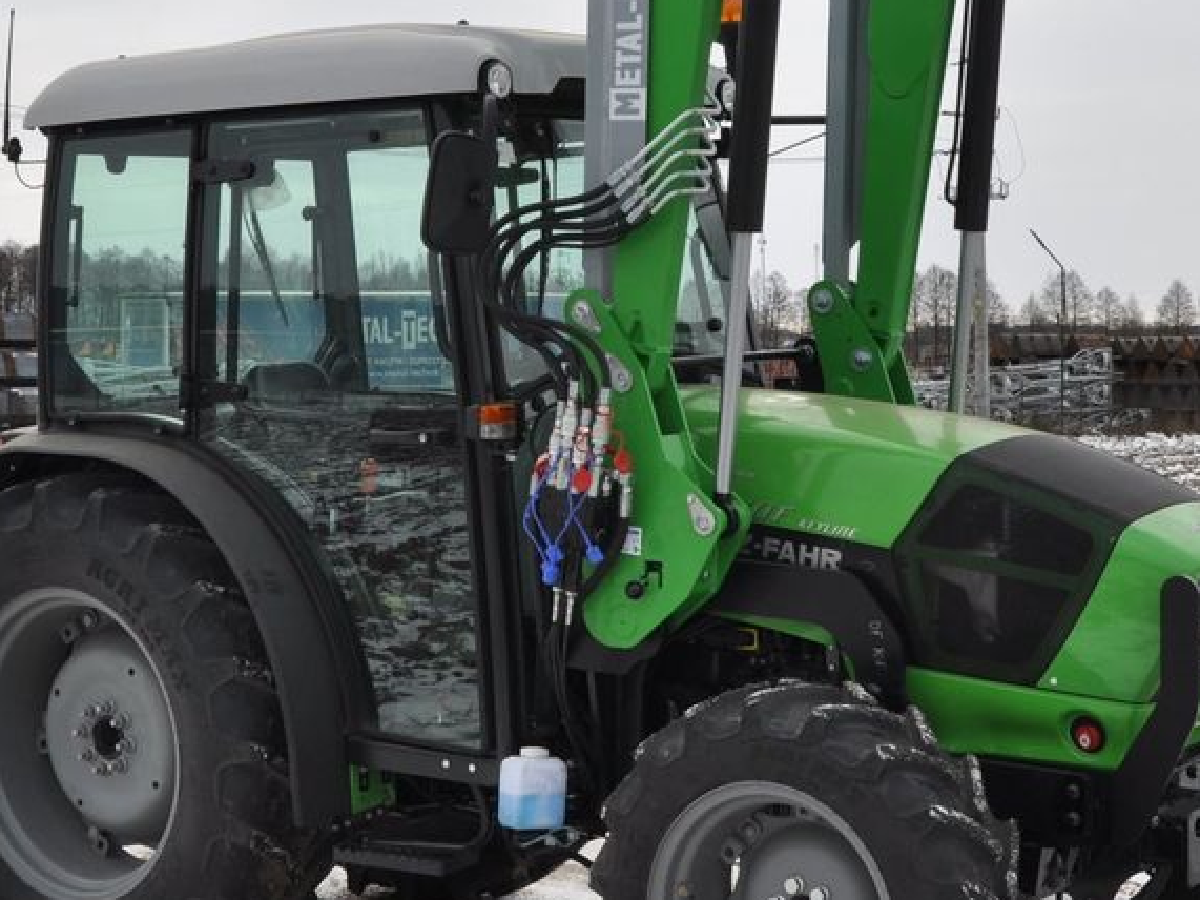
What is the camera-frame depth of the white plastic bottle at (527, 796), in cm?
496.9
